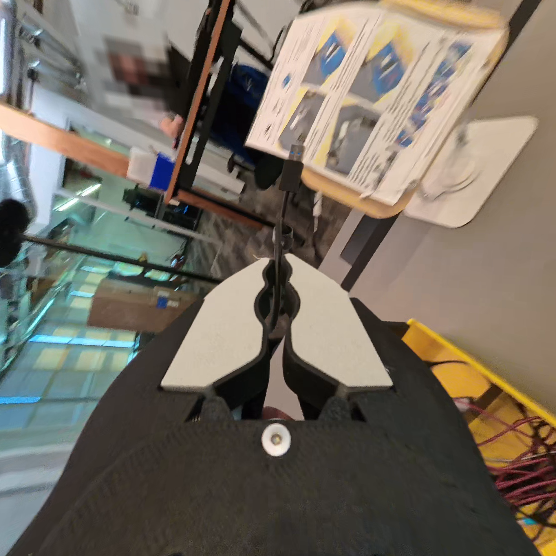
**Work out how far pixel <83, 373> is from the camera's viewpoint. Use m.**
4.848

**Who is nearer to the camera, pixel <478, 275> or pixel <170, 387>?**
pixel <170, 387>

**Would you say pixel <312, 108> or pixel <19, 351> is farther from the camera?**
pixel <19, 351>

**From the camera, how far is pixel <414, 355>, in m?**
0.071

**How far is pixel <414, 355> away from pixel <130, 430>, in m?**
0.078

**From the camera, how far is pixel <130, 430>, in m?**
0.053

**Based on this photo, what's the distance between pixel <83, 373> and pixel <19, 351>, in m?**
1.137

